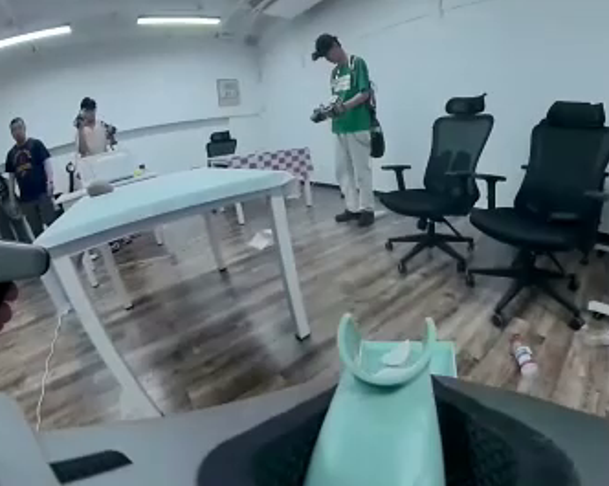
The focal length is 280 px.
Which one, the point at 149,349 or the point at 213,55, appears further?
the point at 213,55

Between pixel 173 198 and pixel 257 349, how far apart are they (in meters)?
0.768

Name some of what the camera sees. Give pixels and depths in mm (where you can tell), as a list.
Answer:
- pan [393, 356]
- walls [413, 50]: 2410 mm

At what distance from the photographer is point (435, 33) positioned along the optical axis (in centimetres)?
213.4

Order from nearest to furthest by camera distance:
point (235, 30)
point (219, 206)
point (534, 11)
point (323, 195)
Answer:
point (219, 206) < point (534, 11) < point (323, 195) < point (235, 30)

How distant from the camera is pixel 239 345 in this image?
1321 millimetres

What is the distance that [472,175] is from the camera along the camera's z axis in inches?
47.50

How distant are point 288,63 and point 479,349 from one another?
504.1cm

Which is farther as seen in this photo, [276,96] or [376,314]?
[276,96]

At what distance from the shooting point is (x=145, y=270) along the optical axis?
2393 millimetres

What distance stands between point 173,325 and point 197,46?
5.085 m

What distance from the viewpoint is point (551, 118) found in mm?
1088

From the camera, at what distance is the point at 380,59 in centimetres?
281.0

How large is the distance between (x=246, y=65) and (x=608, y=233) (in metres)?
6.218

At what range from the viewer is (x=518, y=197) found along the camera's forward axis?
1.253 meters

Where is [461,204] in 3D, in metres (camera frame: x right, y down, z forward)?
(0.923, -0.238, 1.463)

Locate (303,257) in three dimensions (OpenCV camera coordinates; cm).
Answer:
(-1.0, 11.0, 211.8)

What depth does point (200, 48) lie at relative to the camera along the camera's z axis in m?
4.570
